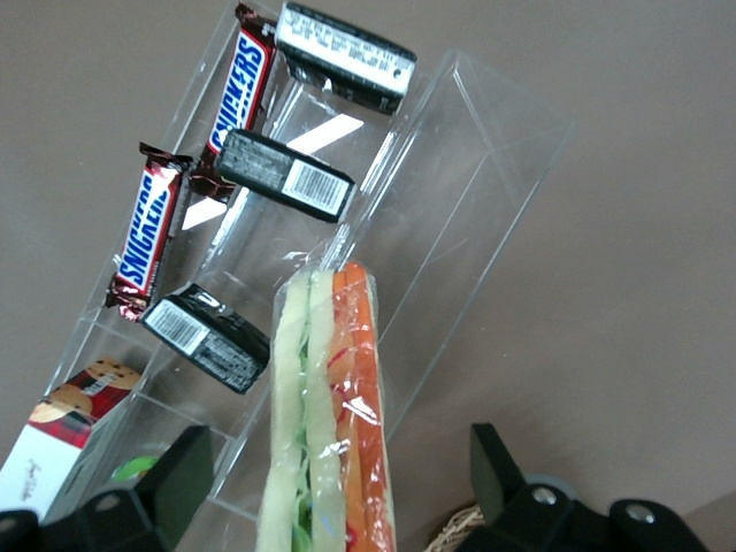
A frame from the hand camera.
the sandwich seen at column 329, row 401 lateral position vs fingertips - Left by 0.9 centimeters.
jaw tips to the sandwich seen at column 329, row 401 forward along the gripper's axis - 3.7 centimeters.
